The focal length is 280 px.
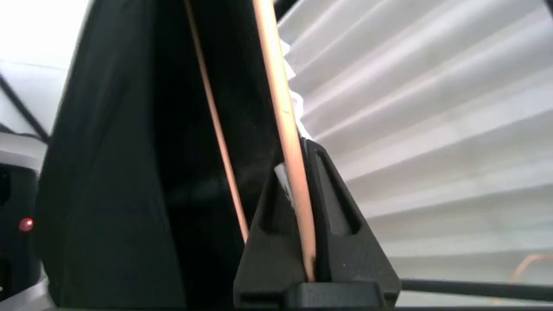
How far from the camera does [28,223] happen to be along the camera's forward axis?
1.992 ft

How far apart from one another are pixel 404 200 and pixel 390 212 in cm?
7.6

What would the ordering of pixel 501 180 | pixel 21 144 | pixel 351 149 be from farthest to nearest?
pixel 351 149, pixel 501 180, pixel 21 144

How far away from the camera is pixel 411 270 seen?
3.477ft

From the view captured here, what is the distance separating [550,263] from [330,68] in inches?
41.89

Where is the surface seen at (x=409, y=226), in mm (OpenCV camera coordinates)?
(517, 274, 1068)

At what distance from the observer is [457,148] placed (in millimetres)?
918

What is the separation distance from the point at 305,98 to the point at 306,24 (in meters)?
0.383

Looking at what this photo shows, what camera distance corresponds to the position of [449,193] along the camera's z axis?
94.3cm

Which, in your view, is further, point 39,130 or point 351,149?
point 351,149

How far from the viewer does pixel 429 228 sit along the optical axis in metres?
1.006

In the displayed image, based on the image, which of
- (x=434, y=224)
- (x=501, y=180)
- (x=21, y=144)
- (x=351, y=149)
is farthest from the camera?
(x=351, y=149)

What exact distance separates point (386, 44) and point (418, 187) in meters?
0.583

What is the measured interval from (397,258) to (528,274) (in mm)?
404

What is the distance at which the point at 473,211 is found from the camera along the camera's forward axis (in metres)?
0.888

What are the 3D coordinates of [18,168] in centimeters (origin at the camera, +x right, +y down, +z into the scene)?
(-59.5, 3.1, 63.6)

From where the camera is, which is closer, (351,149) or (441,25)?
(441,25)

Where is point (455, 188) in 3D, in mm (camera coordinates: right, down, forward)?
(607, 112, 927)

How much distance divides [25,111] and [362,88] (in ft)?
4.017

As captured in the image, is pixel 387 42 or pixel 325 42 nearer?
pixel 387 42

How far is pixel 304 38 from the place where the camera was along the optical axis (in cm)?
148.2

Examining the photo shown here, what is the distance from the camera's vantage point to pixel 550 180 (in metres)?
0.736

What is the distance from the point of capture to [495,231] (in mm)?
842
